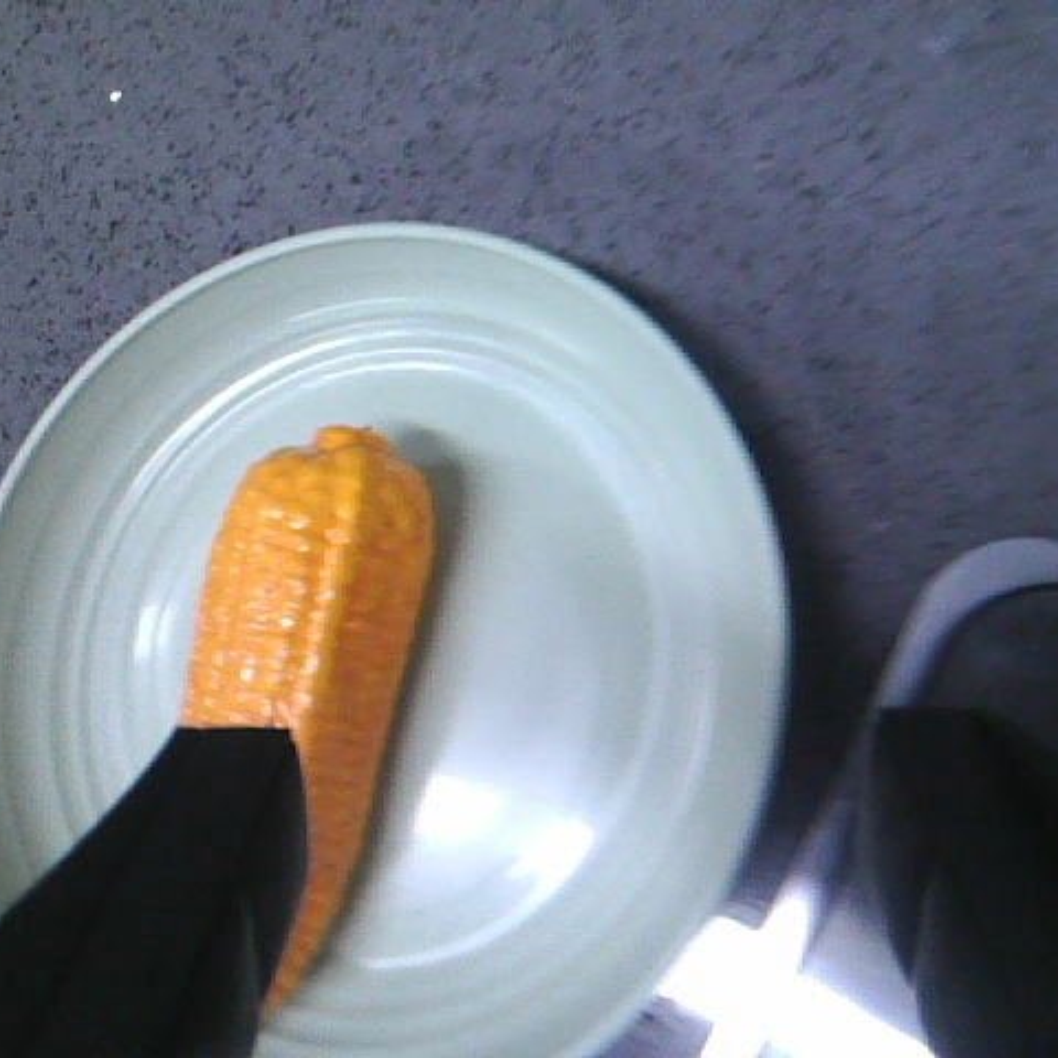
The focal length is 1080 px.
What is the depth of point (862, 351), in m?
0.24
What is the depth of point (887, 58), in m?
0.25
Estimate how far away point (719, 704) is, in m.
0.22
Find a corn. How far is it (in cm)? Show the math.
Pixel: (309, 598)
Endpoints: (187, 687), (388, 738)
Size in pixels = sqrt((388 - 187)**2 + (738 - 687)**2) = 207 px
True size ~ 4.2 cm
Distance = focal length * true size / size in pixels = 1080 * 4.2 / 207 = 21.9 cm
